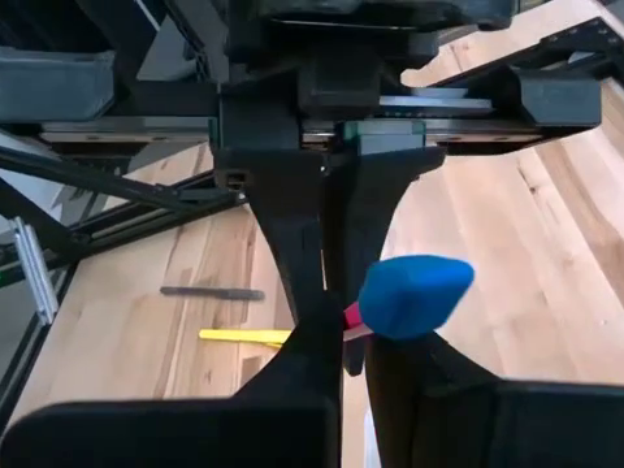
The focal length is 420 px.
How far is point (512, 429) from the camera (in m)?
0.037
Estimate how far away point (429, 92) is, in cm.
13.7
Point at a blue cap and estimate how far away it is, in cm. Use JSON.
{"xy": [410, 297], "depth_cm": 7.0}
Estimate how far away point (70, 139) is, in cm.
12.7
